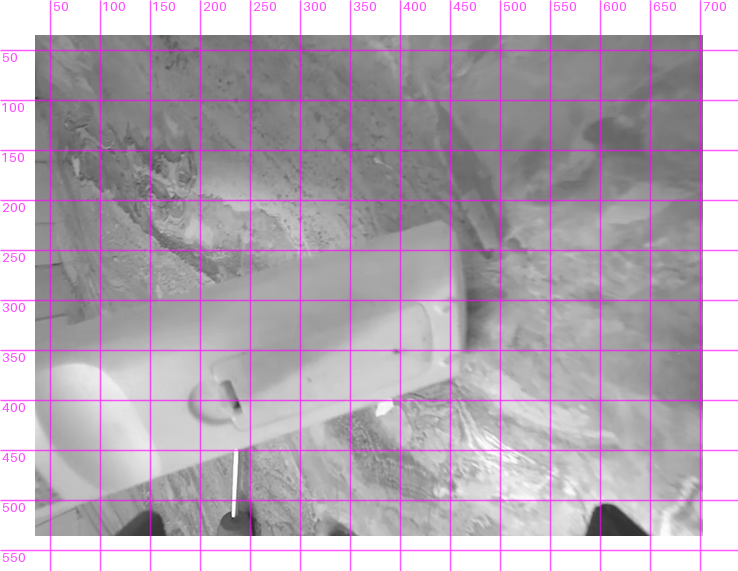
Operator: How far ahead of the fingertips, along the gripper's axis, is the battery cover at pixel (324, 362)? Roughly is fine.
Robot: Approx. 3 centimetres.
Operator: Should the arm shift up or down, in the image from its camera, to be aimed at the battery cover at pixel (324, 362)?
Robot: Up.
